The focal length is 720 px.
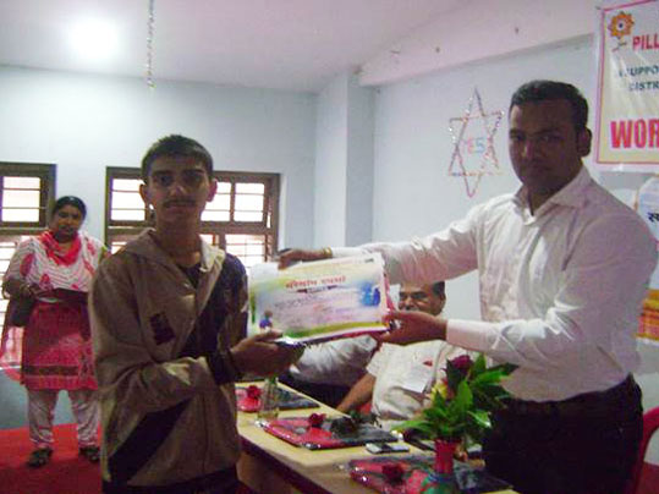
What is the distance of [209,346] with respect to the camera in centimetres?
188

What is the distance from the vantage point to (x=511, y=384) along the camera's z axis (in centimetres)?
208

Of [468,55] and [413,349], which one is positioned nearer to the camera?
[413,349]

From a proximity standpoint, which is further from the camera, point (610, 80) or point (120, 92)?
point (120, 92)

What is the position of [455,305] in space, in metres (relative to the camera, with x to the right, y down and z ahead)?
(0.75, 0.34, 4.29)

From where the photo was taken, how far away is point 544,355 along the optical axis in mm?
1897

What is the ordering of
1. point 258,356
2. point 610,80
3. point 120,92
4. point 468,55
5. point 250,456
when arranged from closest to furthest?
point 258,356 → point 250,456 → point 610,80 → point 468,55 → point 120,92

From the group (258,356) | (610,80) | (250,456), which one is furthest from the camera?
(610,80)

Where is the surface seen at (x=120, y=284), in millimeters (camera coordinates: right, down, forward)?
(-515, 92, 1782)

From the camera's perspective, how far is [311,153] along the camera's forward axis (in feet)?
18.9

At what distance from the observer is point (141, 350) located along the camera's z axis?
1.76 metres

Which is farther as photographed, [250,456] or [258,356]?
[250,456]

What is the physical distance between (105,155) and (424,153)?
7.32 ft

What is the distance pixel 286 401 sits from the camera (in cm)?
287

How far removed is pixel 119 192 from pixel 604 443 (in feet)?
13.5

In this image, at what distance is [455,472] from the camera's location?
2.03 metres

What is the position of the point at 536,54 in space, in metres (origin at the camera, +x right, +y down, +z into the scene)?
(1.07, -0.99, 3.74)

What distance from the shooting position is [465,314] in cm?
422

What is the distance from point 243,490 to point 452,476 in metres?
1.06

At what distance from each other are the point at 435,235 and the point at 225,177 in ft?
11.4

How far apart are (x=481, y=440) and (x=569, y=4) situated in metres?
2.38

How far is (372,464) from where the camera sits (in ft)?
6.87

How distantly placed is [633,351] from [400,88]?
125 inches
